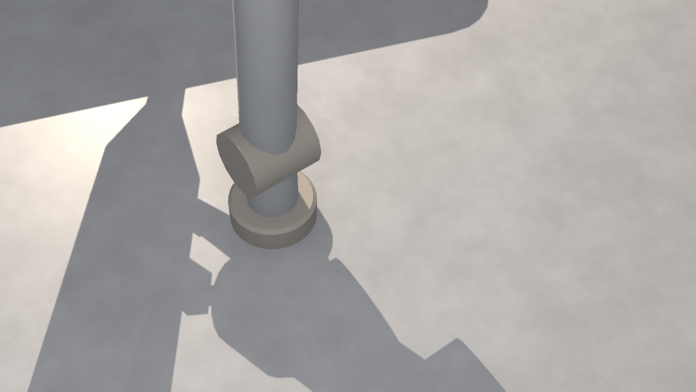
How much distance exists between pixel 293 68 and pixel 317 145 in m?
0.129

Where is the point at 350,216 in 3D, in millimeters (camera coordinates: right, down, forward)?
(3, 23, 1157)

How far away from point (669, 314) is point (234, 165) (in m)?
0.479

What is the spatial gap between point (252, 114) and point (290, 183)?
0.125 metres

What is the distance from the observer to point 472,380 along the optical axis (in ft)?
3.400

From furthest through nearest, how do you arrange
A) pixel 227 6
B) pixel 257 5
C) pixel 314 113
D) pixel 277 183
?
pixel 227 6 → pixel 314 113 → pixel 277 183 → pixel 257 5

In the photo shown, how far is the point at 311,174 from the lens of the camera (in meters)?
1.192

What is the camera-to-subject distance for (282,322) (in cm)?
107.4

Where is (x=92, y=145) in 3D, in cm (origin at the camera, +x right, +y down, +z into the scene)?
(-29.9, -6.0, 121.5)

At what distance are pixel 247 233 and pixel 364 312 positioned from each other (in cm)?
15.3

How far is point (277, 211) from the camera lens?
1.106m

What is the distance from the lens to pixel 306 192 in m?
1.133

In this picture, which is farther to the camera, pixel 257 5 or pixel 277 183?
pixel 277 183

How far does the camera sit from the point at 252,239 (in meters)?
1.119

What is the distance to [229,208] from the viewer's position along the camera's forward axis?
1.123 m

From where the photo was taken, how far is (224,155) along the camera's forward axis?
1.063 metres

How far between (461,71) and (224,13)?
319mm

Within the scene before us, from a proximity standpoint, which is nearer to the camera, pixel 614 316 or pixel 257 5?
pixel 257 5

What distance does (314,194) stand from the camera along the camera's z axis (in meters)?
1.132

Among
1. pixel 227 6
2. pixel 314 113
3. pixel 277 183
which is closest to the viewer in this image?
pixel 277 183

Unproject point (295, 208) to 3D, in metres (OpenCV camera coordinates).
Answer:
(-0.057, 0.013, 1.120)

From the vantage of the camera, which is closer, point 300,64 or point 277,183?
point 277,183

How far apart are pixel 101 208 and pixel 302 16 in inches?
14.96
